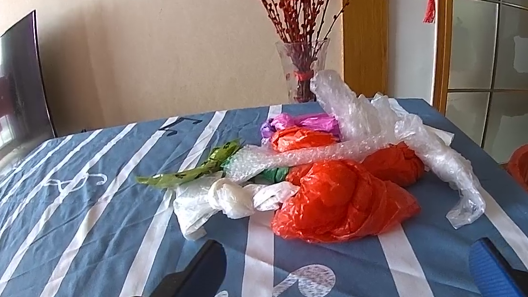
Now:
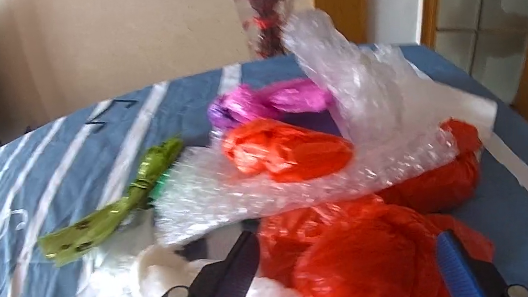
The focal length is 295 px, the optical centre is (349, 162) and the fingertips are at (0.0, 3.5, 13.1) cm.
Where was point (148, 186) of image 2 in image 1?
[218, 161]
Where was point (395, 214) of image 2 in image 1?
[348, 161]
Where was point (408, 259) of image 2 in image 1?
[351, 179]
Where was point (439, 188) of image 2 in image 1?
[390, 169]
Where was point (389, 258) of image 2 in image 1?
[341, 175]
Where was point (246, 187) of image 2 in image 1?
[282, 153]
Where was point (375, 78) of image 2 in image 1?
[361, 111]
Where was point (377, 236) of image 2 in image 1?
[337, 165]
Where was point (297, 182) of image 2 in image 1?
[307, 148]
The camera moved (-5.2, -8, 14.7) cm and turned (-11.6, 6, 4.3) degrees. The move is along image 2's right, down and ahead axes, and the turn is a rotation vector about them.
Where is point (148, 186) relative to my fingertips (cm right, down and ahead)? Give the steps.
Match in image 1: (218, 161)
Lens distortion: large, but it mostly cancels out here
With the camera's turn undone = (218, 161) rotated by (11.6, -6, -4.3) degrees = (174, 111)
Disparity in y = 111 - 186 = -75 px
Pixels from centre = 111 - 162 = -51 px
Depth = (focal length * move down - pixels from centre * move ahead) / disparity = (295 * (-8) - (-51) * 14.7) / (-75) = (-2360 - (-749.7)) / (-75) = -1610.3 / (-75) = 21.5 cm
Right of the camera ≈ -17.7 cm
Down from the camera ≈ 2.2 cm
Offset = (right, down, depth) - fingertips = (-17.7, 2.2, 21.5) - (0.0, 3.5, 13.1) = (-17.7, -1.3, 8.4) cm
Would closing now pinch that exact spot? no
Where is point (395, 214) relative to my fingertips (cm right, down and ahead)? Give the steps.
Match in image 1: (348, 161)
Lens distortion: small
With the camera's turn undone = (348, 161) rotated by (11.6, -6, -4.3) degrees = (314, 101)
Disparity in y = 101 - 214 = -113 px
Pixels from centre = 101 - 162 = -61 px
Depth = (focal length * move down - pixels from centre * move ahead) / disparity = (295 * (-8) - (-61) * 14.7) / (-113) = (-2360 - (-896.7)) / (-113) = -1463.3 / (-113) = 12.9 cm
Right of the camera = (x - centre x) * depth / focal length = (395 - 349) * 12.9 / 295 = 2.0 cm
Down from the camera = (y - centre y) * depth / focal length = (214 - 162) * 12.9 / 295 = 2.3 cm
Offset = (right, down, depth) - fingertips = (2.0, 2.3, 12.9) - (0.0, 3.5, 13.1) = (2.0, -1.2, -0.2) cm
Would closing now pinch that exact spot? maybe
